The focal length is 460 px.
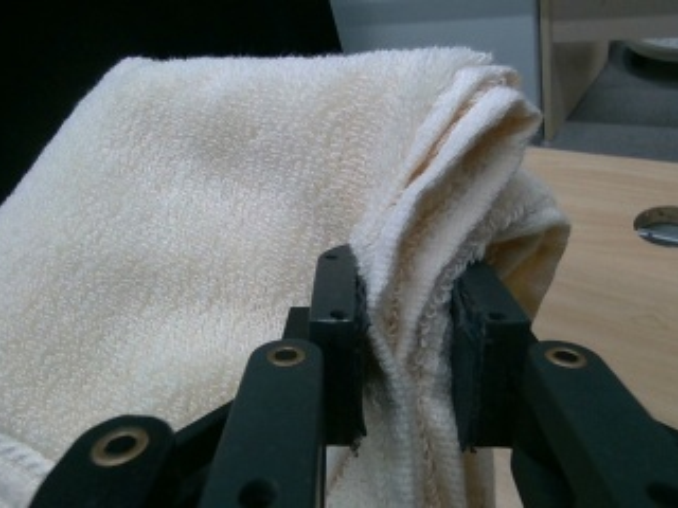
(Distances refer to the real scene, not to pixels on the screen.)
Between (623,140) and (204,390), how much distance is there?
160.0cm

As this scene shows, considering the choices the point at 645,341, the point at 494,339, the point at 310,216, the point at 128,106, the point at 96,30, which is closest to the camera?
the point at 494,339

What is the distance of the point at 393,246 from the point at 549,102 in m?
1.540

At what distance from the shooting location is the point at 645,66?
5.343 ft

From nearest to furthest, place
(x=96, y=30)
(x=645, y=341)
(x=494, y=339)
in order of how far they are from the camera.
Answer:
(x=494, y=339) → (x=645, y=341) → (x=96, y=30)

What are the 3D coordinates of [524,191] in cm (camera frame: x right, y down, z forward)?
(3.6, -1.2, 8.8)

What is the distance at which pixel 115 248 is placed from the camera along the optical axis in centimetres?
10.2

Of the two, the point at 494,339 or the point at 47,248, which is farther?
the point at 47,248

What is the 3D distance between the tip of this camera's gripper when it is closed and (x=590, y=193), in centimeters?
36.1

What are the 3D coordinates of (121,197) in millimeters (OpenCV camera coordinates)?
(-50, -13, 108)

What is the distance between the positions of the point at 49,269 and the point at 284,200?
5.5cm

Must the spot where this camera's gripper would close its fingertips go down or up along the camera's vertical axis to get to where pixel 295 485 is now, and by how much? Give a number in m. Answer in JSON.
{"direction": "down", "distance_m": 0.018}

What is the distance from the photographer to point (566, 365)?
65 mm

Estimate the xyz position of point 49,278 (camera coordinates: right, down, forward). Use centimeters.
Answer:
(-6.3, 0.5, 10.2)

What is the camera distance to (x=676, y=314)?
0.290 m

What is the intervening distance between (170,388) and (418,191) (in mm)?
58

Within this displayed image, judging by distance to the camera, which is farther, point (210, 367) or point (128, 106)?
point (128, 106)

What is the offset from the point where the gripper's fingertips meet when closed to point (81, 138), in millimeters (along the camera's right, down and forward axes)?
(-79, -36, 9)

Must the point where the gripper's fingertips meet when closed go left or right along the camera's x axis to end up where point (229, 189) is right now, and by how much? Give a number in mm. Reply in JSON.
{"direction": "left", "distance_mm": 37}

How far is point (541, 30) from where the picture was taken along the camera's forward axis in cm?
126.9

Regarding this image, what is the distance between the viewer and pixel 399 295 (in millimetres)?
82

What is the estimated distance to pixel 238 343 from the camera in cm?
8.9

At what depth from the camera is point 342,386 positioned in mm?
74

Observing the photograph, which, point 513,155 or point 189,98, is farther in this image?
point 189,98

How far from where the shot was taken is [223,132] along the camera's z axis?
0.101m

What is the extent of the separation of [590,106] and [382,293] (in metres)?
1.778

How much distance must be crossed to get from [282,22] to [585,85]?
108.3 centimetres
